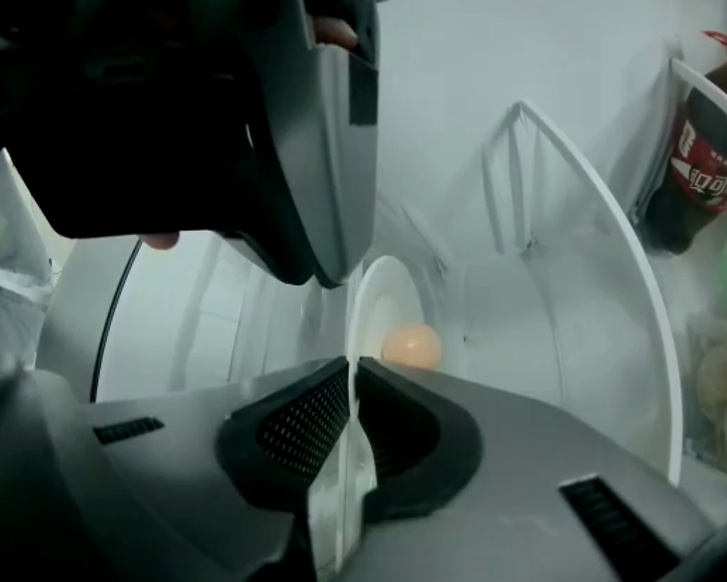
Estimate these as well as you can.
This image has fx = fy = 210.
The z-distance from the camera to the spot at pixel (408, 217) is 0.263 m.
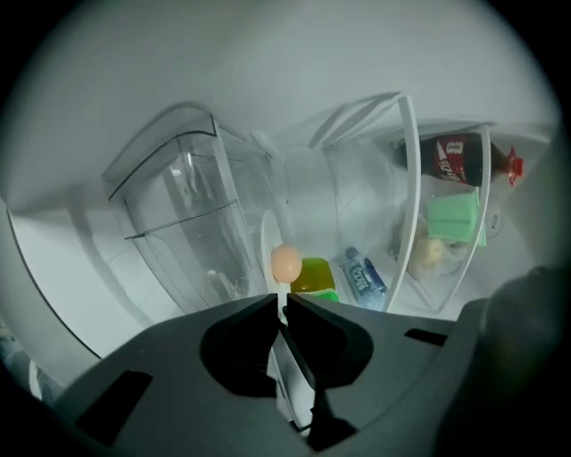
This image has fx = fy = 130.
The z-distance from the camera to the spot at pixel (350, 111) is 0.113 m.
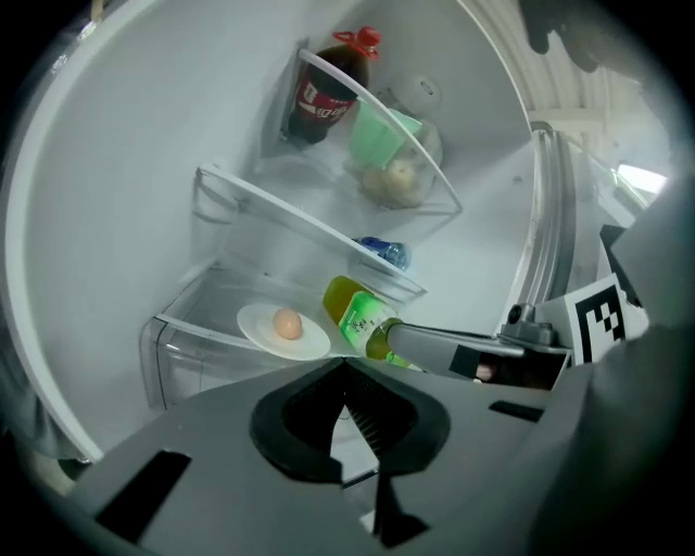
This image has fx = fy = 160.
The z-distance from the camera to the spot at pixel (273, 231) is 0.404 m.
